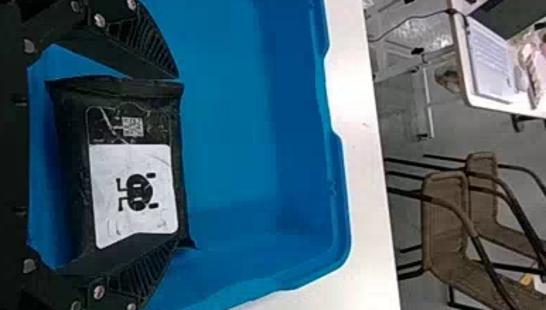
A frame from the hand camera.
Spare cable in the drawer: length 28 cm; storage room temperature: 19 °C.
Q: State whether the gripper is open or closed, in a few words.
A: Open, around an object
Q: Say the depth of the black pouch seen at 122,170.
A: approx. 20.7 centimetres
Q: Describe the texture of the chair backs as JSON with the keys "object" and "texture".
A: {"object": "chair backs", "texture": "woven"}
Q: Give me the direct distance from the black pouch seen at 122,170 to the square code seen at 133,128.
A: approx. 3.0 centimetres
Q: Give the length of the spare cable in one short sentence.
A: The spare cable is 28 cm long.
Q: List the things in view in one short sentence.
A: In view are a black pouch with a white label, a blue bin, black gripper fingers, a white tabletop, woven chairs and a laptop on a table.
